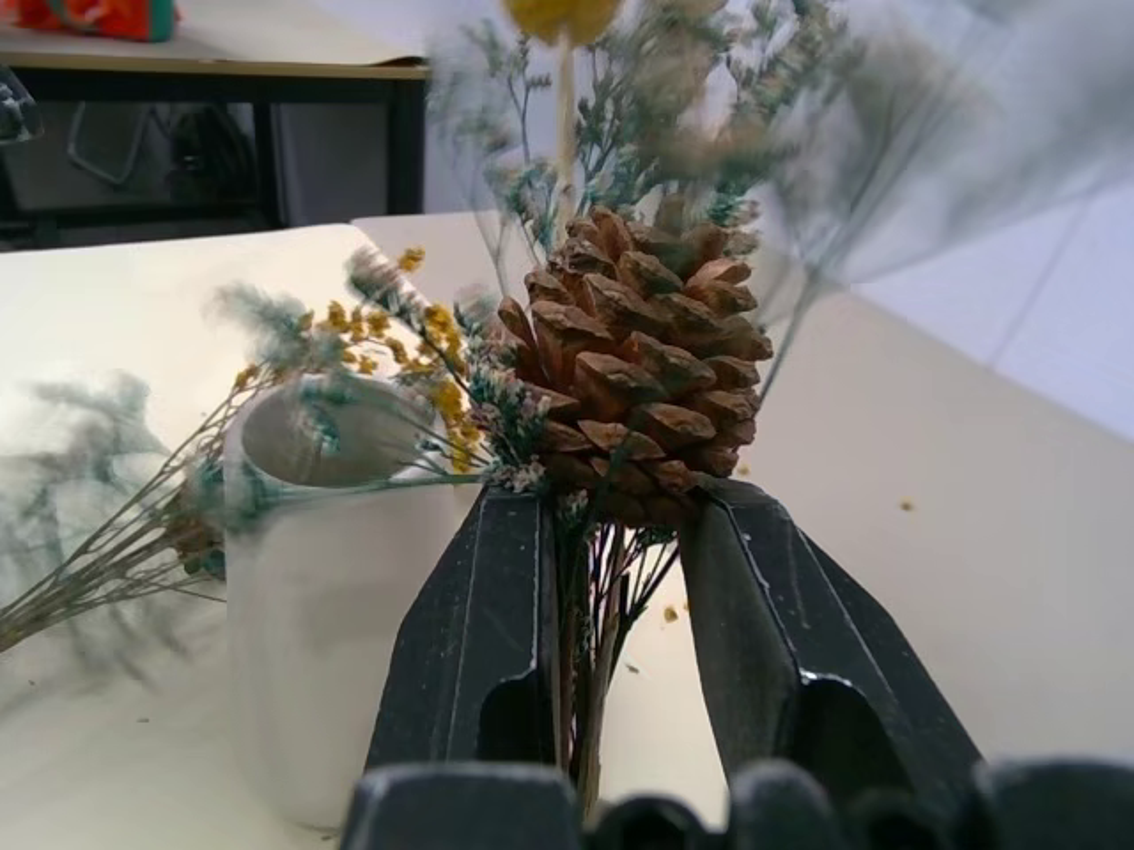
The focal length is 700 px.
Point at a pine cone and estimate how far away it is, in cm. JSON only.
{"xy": [640, 349], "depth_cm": 8.4}
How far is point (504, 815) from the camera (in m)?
0.048
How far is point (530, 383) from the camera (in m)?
0.089
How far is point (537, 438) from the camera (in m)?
0.086
